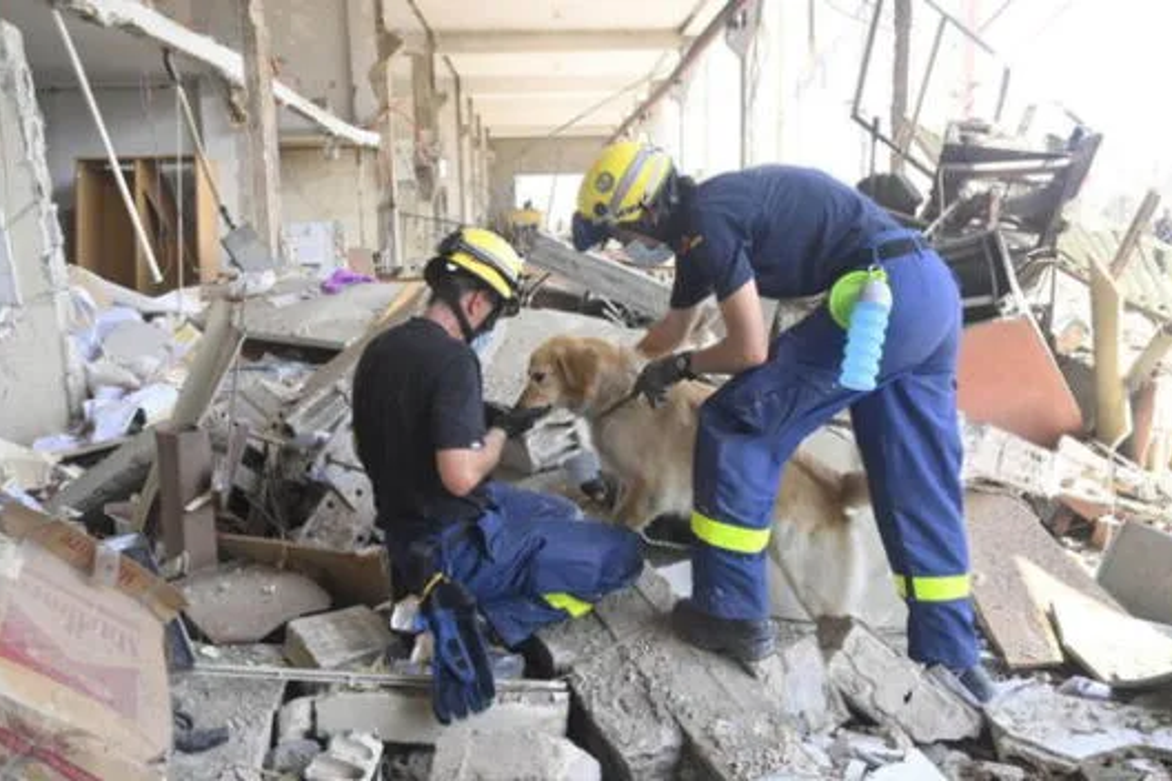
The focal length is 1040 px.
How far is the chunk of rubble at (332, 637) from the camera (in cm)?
347.3
